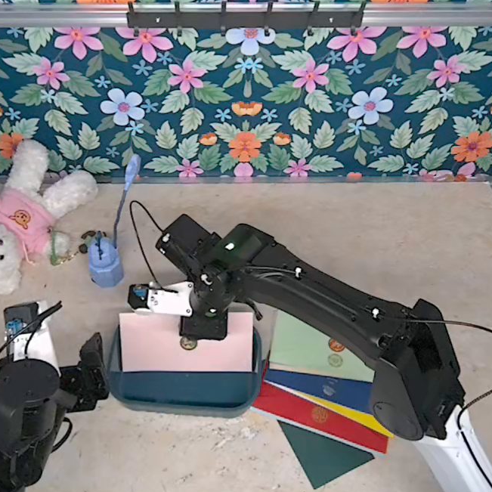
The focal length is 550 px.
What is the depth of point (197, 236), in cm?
72.6
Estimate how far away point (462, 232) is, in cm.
114.2
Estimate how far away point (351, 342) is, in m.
0.584
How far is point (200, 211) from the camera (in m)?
1.169
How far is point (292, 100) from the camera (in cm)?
110.6
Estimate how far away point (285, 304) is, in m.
0.615
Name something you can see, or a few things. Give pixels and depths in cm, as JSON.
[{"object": "metal hook rail", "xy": [268, 19], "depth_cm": 93.2}, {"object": "dark green envelope", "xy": [321, 459], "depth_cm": 85.6}, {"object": "white teddy bear pink shirt", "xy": [13, 227], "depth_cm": 104.2}]
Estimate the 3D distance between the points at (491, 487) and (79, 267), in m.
0.761
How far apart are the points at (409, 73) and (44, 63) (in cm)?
69.2
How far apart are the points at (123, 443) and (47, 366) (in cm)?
38.6
